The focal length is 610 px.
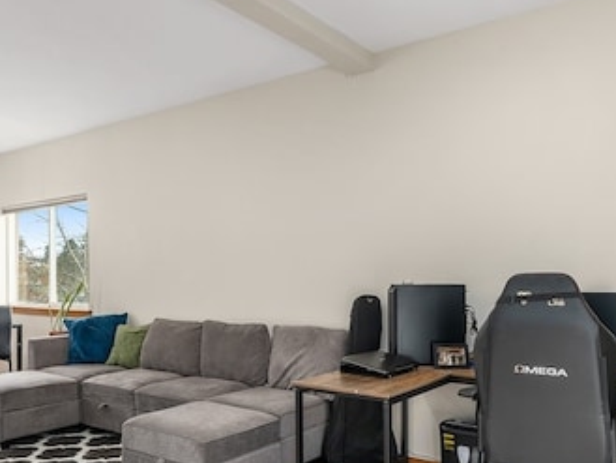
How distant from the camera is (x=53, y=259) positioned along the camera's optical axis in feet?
21.2

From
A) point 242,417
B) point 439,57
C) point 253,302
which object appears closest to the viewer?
point 242,417

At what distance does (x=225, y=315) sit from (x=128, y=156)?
73.6 inches

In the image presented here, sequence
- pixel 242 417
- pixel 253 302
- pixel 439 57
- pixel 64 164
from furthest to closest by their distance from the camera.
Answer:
pixel 64 164 > pixel 253 302 > pixel 439 57 > pixel 242 417

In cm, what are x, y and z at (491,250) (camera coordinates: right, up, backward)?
(106, -12, -368)

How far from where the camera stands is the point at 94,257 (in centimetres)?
586

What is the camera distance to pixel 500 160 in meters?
3.69

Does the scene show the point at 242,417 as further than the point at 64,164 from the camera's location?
No

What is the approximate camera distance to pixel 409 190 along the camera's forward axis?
3.99m

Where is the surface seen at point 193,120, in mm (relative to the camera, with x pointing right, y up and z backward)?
(-972, 918, -5146)

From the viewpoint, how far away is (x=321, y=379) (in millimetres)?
2981

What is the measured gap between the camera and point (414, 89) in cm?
401

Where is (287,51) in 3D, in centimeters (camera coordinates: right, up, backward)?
(-15, 117, -413)

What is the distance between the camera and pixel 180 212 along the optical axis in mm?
5198

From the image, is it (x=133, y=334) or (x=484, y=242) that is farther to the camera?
(x=133, y=334)

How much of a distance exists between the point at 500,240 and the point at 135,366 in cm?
305

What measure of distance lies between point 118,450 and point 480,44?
136 inches

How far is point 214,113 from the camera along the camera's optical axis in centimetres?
501

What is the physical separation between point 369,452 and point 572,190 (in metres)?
1.88

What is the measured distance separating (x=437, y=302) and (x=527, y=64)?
1428 millimetres

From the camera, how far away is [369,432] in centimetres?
367

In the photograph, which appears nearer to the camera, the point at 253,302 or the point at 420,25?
the point at 420,25

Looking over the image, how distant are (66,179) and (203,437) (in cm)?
408
